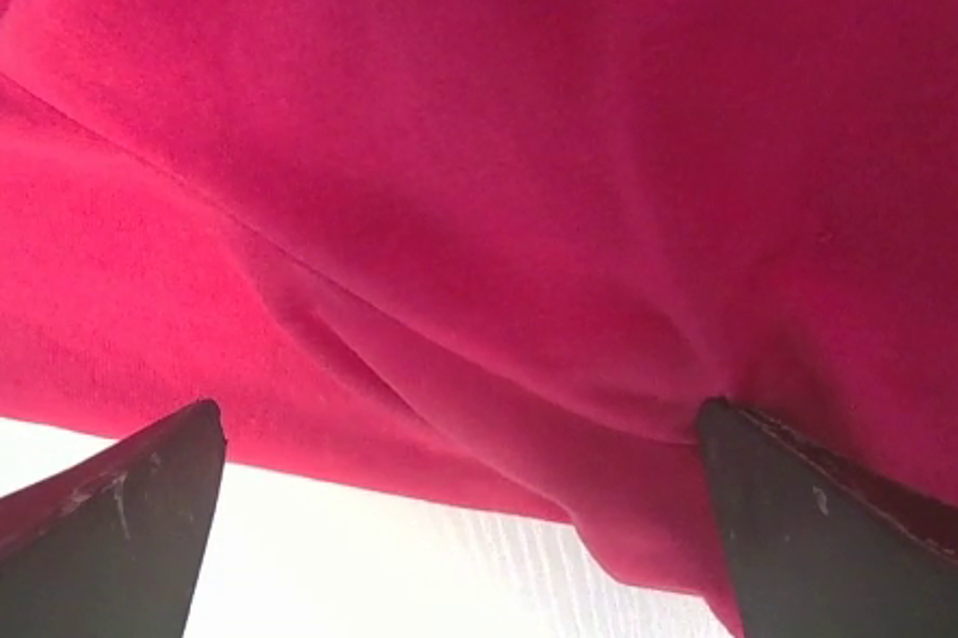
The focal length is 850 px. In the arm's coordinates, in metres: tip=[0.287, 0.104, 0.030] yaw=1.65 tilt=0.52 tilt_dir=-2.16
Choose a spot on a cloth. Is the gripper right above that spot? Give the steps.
Cloth: pixel (459, 135)
Spot straight below the gripper: (485, 384)
Gap right in the image ≈ -0.004 m
Gap up in the image ≈ 0.047 m
Image right, in the arm's axes = (cos(yaw), sin(yaw)) = (cos(1.65), sin(1.65)) = (-0.079, 0.997)
Image up, in the arm's axes = (-sin(yaw), cos(yaw)) = (-0.997, -0.079)
Move = gap right × image right + gap up × image up = -0.004 × (-0.079, 0.997) + 0.047 × (-0.997, -0.079) = (-0.047, -0.008) m
New position = tip + move = (0.287, 0.104) + (-0.047, -0.008) = (0.240, 0.096) m
Distance to move = √((-0.047)² + (-0.008)²) = 0.048 m
Lined up (within 0.02 m)? 0.048 ≥ 0.02, so no
